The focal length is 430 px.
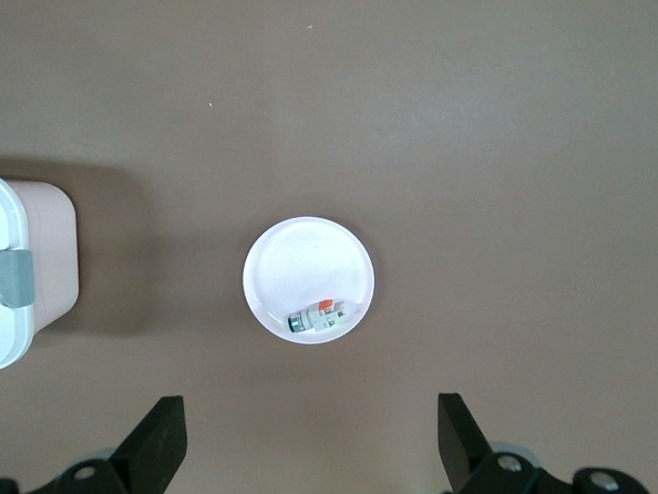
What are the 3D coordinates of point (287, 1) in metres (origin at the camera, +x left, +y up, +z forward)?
(0.054, 0.320, 0.556)

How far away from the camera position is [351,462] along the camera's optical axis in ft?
2.211

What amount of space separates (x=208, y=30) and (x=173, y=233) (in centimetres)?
28.0

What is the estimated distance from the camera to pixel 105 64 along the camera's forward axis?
0.585 metres

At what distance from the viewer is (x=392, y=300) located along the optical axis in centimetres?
62.2

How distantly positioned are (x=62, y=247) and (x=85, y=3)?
326 millimetres

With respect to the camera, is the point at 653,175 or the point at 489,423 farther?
the point at 489,423

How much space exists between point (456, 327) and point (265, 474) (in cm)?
38.7

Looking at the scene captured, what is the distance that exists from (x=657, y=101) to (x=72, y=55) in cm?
78.6

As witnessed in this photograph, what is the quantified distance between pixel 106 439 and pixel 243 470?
0.224 m

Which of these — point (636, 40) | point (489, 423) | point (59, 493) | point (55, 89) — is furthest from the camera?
point (489, 423)

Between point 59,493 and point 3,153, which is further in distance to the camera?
point 3,153

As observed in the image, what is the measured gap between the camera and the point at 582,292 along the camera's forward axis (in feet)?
1.976

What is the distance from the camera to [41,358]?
2.203ft

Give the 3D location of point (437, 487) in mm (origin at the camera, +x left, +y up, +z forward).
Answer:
(-172, -384, 674)

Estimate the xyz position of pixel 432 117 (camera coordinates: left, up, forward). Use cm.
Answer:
(-13.9, 17.4, 57.2)

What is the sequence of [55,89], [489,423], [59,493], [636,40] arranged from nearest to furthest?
[59,493], [636,40], [55,89], [489,423]

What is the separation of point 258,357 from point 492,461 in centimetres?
57.5

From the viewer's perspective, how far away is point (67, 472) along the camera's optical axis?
0.106 m

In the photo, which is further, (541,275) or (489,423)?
(489,423)

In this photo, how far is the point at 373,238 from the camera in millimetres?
606

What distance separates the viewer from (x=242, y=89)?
580 millimetres

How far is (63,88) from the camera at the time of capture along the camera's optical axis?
1.950ft
